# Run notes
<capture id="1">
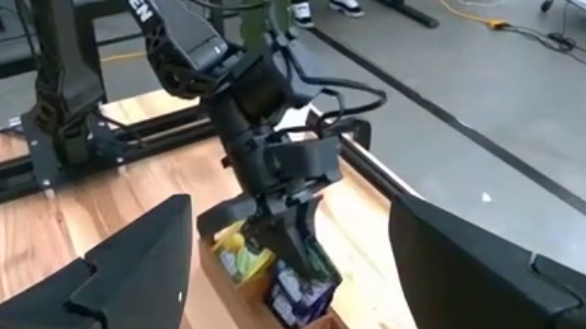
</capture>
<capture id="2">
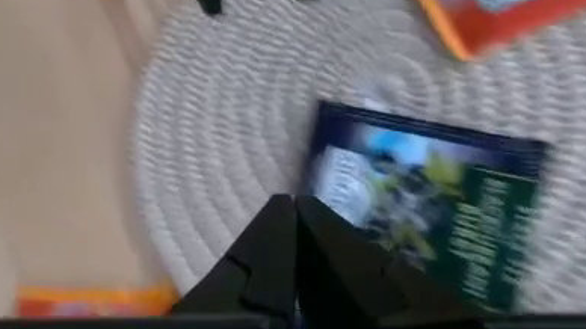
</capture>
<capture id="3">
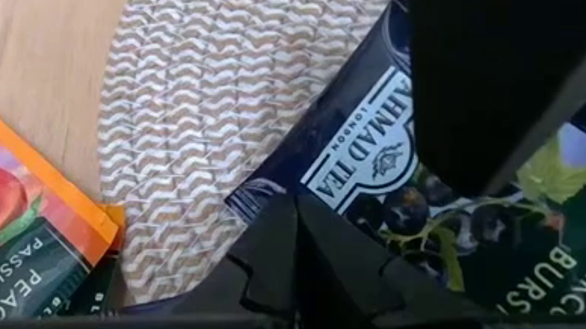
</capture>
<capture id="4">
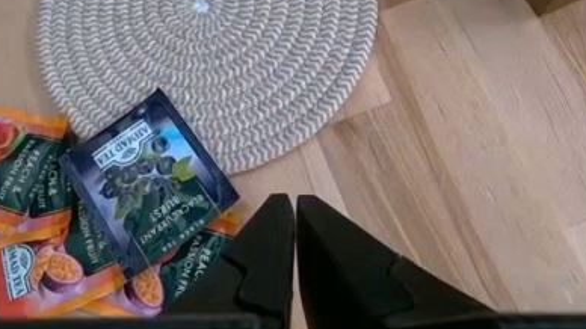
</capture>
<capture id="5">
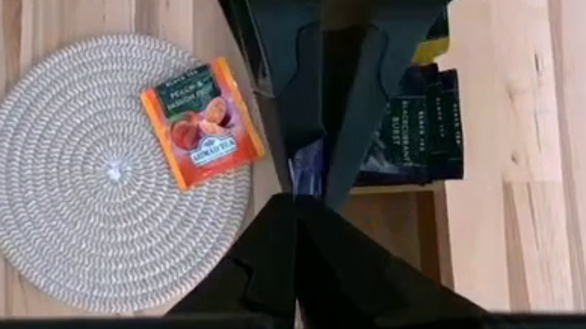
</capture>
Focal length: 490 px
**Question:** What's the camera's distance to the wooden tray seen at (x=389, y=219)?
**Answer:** About 0.36m.

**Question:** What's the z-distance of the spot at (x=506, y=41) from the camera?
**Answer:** About 0.37m.

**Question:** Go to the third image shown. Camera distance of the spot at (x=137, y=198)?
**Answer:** About 0.12m.

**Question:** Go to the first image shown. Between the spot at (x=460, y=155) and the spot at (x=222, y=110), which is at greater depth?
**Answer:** The spot at (x=460, y=155).

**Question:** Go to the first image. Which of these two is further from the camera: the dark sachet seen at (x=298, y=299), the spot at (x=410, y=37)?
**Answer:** The spot at (x=410, y=37).

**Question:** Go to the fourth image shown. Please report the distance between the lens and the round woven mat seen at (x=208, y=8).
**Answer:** About 0.27m.

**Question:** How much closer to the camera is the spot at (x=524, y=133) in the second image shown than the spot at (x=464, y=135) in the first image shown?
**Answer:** 2.20m.

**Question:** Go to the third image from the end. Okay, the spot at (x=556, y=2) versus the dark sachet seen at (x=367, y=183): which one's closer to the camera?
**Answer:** The spot at (x=556, y=2).

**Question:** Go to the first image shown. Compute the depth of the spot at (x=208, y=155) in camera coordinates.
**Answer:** About 0.77m.

